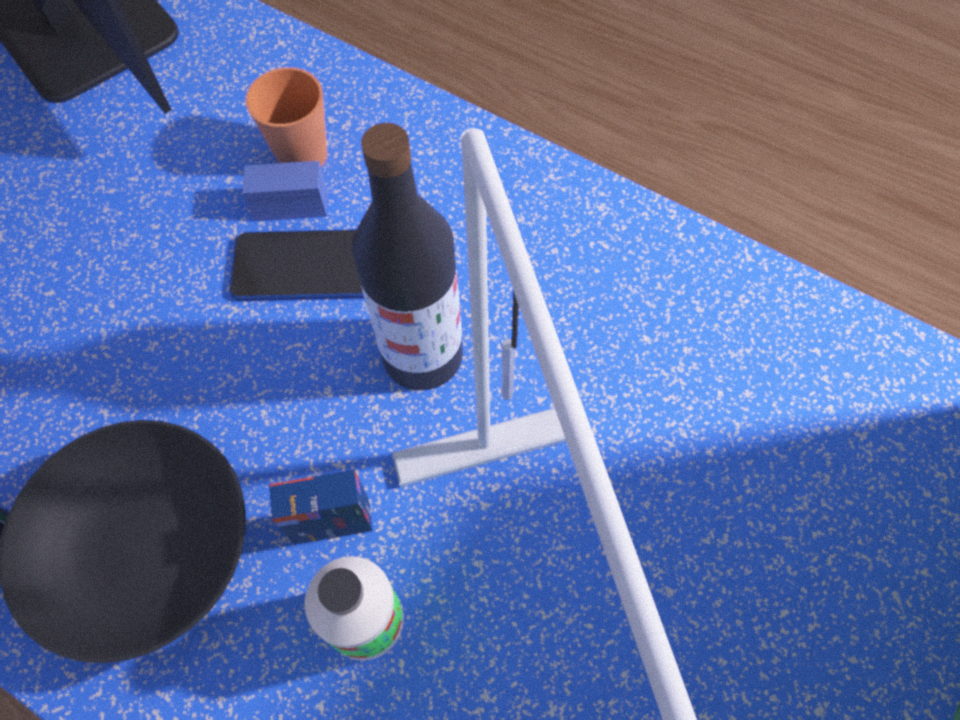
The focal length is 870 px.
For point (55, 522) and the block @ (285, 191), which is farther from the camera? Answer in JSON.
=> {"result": "block @ (285, 191)"}
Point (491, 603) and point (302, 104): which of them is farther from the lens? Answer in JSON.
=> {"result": "point (302, 104)"}
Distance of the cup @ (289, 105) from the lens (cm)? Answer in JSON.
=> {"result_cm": 88.4}
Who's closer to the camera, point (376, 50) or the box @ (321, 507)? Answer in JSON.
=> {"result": "box @ (321, 507)"}
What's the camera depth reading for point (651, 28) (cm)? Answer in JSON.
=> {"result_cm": 207.1}
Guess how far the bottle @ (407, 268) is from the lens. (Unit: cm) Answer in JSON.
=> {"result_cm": 61.5}
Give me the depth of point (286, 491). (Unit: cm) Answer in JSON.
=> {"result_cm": 66.8}
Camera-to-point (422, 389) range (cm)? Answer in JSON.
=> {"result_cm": 79.1}
